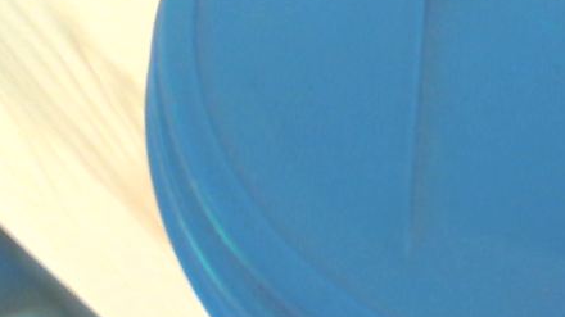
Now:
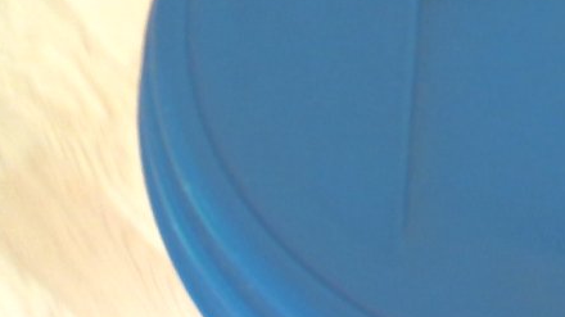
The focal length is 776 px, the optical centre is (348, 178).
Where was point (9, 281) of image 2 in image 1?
[134, 225]
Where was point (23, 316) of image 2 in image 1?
[146, 261]
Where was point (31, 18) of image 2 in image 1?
out of view
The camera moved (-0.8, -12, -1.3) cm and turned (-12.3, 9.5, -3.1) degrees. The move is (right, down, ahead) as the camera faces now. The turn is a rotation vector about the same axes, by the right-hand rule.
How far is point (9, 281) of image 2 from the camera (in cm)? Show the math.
In image 1: (134, 225)
Lens distortion: small
Corrected for the turn = (134, 225) rotated by (12.3, -9.5, 3.1) degrees = (-14, 38)
Shift in y = 38 - 281 = -243 px
Pixels from centre = 38 - 178 = -140 px
Depth = (focal length * move down - pixels from centre * move ahead) / shift = (776 * (-12) - (-140) * (-1.3)) / (-243) = (-9312 - 182) / (-243) = -9494 / (-243) = 39.1 cm
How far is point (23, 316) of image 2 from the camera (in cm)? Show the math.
In image 1: (146, 261)
Lens distortion: small
Corrected for the turn = (146, 261) rotated by (12.3, -9.5, 3.1) degrees = (0, 78)
Shift in y = 78 - 316 = -238 px
Pixels from centre = 78 - 178 = -100 px
Depth = (focal length * move down - pixels from centre * move ahead) / shift = (776 * (-12) - (-100) * (-1.3)) / (-238) = (-9312 - 130) / (-238) = -9442 / (-238) = 39.7 cm
